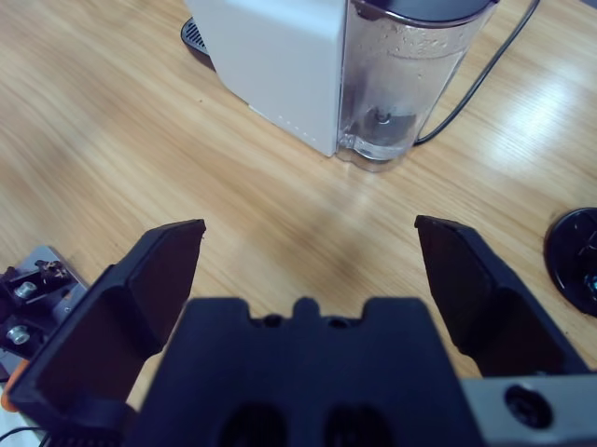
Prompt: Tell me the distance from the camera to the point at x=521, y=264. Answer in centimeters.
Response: 26.8 cm

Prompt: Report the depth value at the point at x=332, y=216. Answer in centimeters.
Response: 29.4 cm

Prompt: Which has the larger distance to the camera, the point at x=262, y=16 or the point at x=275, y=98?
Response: the point at x=275, y=98

